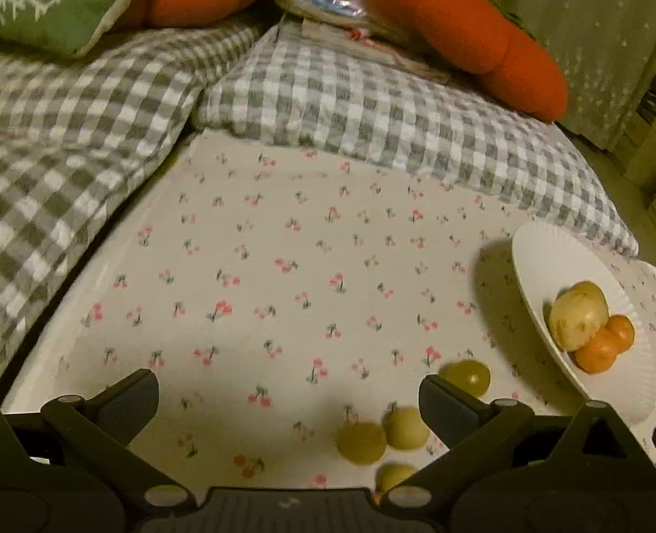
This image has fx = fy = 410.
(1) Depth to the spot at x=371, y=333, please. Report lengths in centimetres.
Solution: Depth: 28.2 cm.
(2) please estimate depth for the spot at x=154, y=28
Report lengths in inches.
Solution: 17.6 in, roughly.
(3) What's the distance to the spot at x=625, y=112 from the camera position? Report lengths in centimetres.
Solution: About 176.3 cm from the camera.
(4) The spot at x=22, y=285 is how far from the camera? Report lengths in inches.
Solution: The camera is 8.0 in from the spot at x=22, y=285.
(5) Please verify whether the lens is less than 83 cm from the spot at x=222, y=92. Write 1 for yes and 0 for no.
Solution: 1
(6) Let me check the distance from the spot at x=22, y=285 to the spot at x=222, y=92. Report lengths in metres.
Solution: 0.278 m or so.
